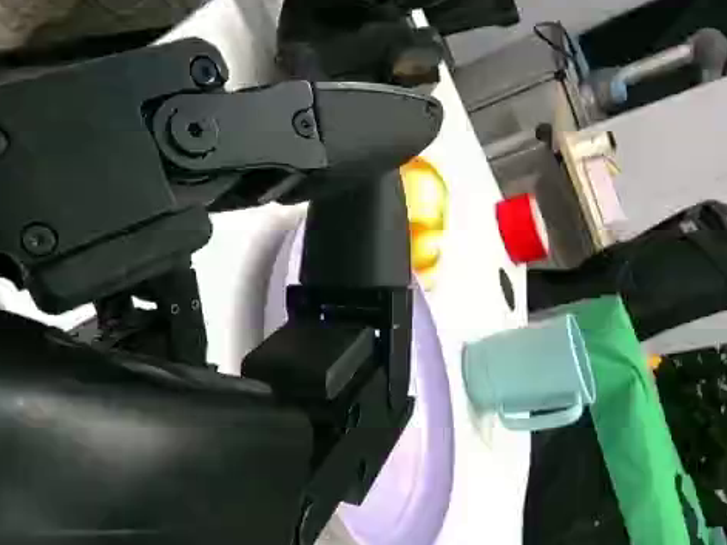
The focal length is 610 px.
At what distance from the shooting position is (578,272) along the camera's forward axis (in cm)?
144.3

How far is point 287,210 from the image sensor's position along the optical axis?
0.340 meters

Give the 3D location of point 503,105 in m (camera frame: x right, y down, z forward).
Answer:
(0.434, -0.520, 1.930)

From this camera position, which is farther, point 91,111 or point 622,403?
point 622,403

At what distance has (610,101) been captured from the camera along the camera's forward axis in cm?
193.4

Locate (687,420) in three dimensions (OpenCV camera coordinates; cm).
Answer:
(187.8, 86.5, 362.1)

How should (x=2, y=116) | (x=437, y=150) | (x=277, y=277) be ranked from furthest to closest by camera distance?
(x=437, y=150) > (x=277, y=277) > (x=2, y=116)

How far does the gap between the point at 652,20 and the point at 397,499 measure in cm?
216.0

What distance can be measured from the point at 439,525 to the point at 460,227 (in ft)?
1.199

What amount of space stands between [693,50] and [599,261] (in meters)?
0.892

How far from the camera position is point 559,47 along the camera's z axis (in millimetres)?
1794

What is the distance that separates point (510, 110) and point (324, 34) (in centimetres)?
168.9

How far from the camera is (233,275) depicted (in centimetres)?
28.0

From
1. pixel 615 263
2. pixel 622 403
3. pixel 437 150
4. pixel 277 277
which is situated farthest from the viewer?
pixel 615 263

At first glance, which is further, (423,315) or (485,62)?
(485,62)

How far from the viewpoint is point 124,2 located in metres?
1.263

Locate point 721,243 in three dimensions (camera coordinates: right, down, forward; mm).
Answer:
(734, -60, 1294)

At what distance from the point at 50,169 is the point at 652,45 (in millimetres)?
2330

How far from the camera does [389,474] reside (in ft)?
1.132

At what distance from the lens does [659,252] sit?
1.358 metres

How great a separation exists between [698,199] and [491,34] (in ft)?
2.743

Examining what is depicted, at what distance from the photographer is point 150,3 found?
133.1 centimetres

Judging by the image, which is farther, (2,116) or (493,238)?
(493,238)
